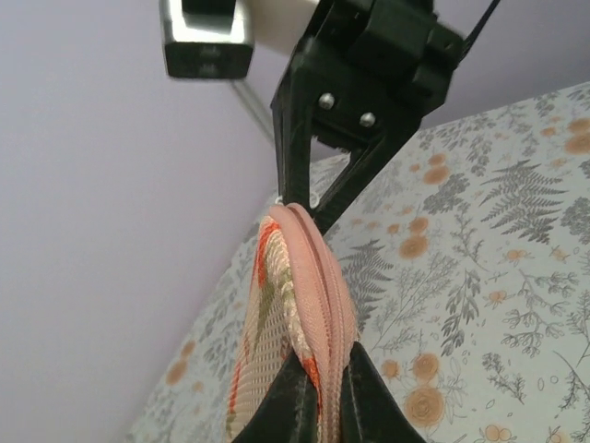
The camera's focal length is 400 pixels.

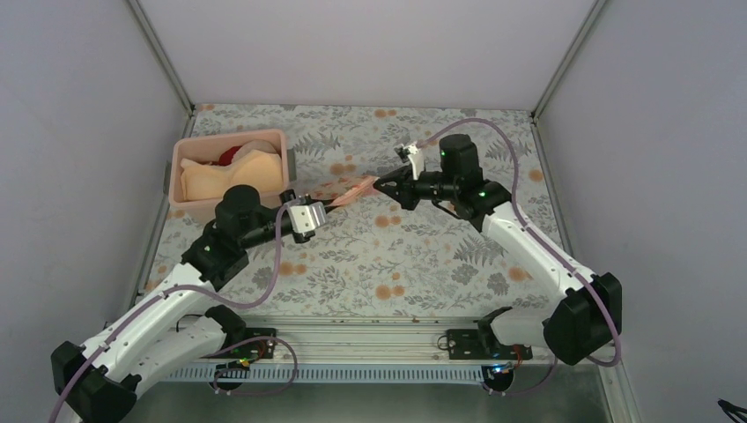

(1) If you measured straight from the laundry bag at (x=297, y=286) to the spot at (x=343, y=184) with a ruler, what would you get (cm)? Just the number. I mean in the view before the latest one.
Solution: 9.5
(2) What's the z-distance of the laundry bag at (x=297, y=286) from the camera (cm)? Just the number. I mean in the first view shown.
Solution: 10.3
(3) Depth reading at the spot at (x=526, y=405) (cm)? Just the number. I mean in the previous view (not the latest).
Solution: 32.0
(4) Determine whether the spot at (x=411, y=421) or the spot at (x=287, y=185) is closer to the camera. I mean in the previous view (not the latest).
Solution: spot at (x=287, y=185)
